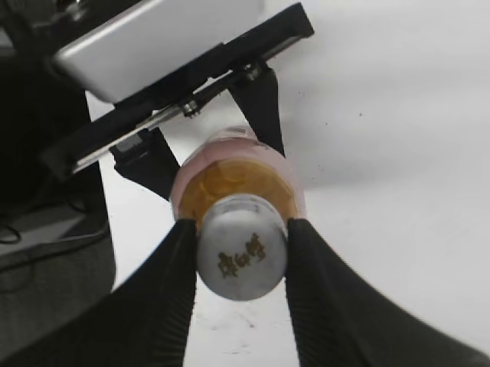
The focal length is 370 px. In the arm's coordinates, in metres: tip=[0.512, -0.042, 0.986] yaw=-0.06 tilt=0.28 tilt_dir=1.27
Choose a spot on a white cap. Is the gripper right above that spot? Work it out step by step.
White cap: at (240, 256)
Going straight down, the gripper lands at: (243, 248)
Offset right in the picture ≈ -0.002 m
Offset up in the picture ≈ 0.001 m
Picture right, in the arm's axes = (cos(yaw), sin(yaw)) = (cos(-0.06), sin(-0.06)) = (0.998, -0.060)
Picture up, in the arm's axes = (-sin(yaw), cos(yaw)) = (0.060, 0.998)
Move = offset right × picture right + offset up × picture up = -0.002 × (0.998, -0.060) + 0.001 × (0.060, 0.998) = (-0.002, 0.001) m
New position = tip + move = (0.512, -0.042) + (-0.002, 0.001) = (0.510, -0.041) m
Length of the move = √((-0.002)² + 0.001²) = 0.002 m
Lined up (within 0.02 m)? 0.002 < 0.02, so yes
